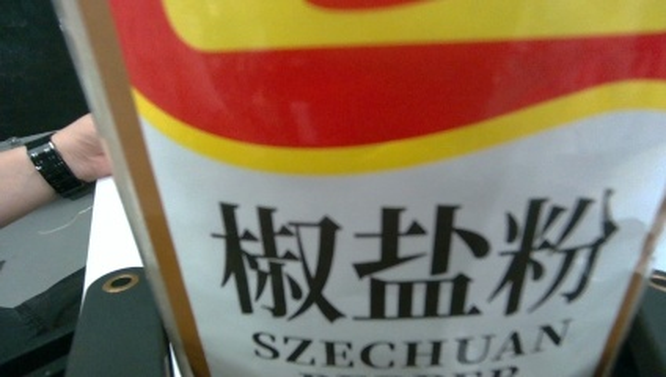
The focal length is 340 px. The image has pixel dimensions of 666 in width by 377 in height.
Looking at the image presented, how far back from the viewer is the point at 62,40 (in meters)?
1.384

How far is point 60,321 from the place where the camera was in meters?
0.337

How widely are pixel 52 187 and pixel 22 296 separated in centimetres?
119.7

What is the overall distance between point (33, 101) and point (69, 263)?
0.707 m

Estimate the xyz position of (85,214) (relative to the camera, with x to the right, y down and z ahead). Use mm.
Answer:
(-1150, 124, 1578)

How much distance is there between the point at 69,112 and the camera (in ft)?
4.929

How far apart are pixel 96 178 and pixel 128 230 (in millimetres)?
130

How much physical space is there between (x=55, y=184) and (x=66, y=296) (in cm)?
11.9

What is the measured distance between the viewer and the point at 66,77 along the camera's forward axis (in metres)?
1.443

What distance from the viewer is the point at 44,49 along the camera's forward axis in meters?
1.371

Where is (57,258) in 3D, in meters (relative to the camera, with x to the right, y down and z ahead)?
(-1.085, 0.278, 1.335)

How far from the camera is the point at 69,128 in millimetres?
357

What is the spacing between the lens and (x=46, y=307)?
34.6 cm

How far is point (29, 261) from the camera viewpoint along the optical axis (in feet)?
4.347

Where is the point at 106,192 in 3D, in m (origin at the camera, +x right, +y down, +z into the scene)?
(-0.236, 0.005, 0.353)

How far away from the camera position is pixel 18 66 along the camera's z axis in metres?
1.355

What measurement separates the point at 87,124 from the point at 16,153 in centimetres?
7.1
